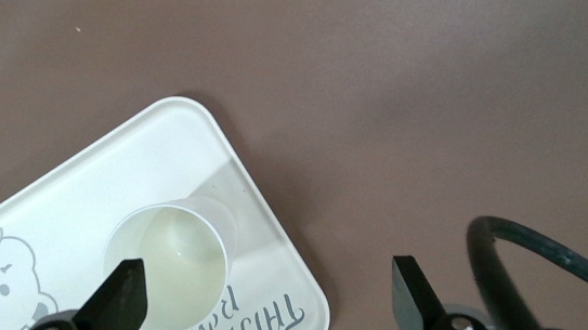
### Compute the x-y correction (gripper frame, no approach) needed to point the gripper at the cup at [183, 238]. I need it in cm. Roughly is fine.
left 8 centimetres, down 6 centimetres

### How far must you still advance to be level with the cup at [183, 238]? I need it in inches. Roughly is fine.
roughly 6 inches

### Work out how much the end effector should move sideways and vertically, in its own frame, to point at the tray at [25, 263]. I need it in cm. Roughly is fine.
left 20 centimetres, down 8 centimetres

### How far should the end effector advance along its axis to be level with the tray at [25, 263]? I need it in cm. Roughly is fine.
roughly 16 centimetres

